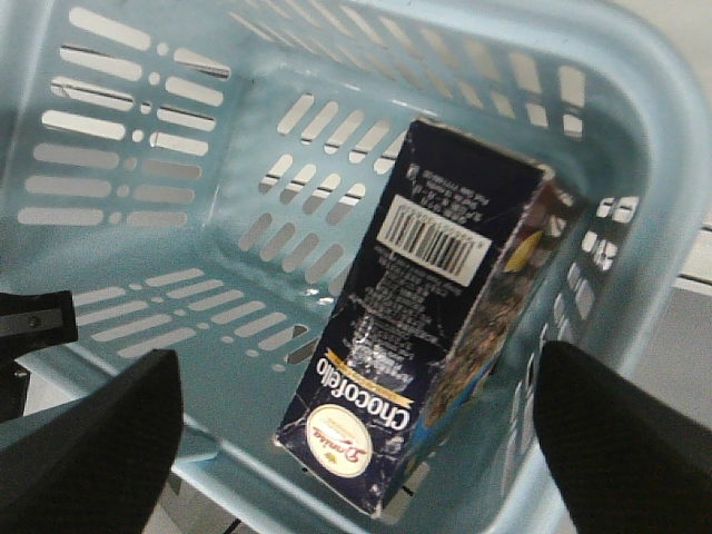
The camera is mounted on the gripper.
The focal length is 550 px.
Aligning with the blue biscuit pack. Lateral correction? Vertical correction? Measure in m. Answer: right: 0.032 / up: 0.025
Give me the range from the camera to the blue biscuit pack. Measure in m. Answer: 0.152
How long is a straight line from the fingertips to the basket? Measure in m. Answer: 0.266
